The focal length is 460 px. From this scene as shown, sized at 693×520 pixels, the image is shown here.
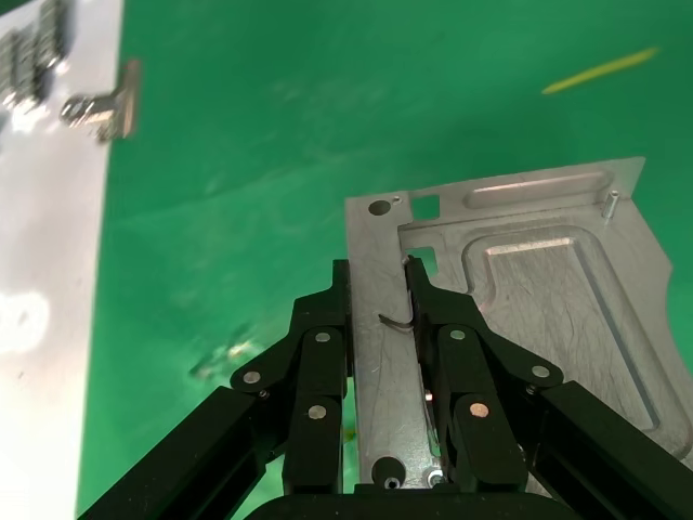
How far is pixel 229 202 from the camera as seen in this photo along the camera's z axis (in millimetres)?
290

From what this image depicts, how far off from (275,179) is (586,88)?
0.178 meters

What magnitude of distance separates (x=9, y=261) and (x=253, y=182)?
0.354 m

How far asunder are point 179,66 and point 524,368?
0.324 m

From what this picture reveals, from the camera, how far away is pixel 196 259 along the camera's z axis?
0.938 ft

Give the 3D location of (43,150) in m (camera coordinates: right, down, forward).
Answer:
(-0.333, -0.121, 0.510)

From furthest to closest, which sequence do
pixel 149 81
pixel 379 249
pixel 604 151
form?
pixel 149 81
pixel 604 151
pixel 379 249

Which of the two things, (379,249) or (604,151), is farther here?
(604,151)

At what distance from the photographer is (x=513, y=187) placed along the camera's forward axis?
0.185m

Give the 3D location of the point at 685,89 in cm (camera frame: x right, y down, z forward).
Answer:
(16.7, -8.4, 23.7)

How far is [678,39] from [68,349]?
49.7 cm

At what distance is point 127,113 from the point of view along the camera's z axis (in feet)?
1.106

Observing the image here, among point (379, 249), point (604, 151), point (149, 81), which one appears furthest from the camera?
point (149, 81)

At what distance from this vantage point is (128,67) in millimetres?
351

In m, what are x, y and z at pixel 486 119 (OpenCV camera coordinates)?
(0.078, -0.078, 0.259)

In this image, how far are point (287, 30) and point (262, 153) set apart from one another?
9.3cm

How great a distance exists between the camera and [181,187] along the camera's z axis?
0.304 m

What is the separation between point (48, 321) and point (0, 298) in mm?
79

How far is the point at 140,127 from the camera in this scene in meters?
0.329

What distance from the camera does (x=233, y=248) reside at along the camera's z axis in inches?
11.02

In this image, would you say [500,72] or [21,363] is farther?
[21,363]

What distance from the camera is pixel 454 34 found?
280 mm

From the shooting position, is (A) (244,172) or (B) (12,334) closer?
(A) (244,172)
